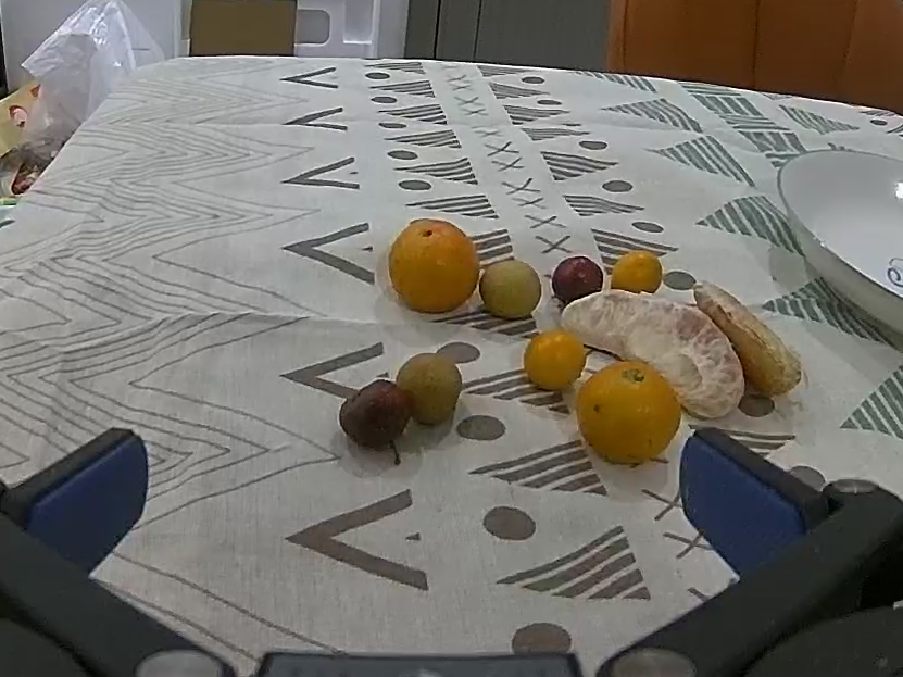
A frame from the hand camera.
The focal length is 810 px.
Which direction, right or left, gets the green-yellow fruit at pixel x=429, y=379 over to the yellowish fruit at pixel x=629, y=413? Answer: Right.
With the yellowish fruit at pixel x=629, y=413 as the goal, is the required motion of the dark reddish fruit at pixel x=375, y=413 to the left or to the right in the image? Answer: Right.
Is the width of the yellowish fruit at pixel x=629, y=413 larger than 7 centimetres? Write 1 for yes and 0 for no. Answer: 0
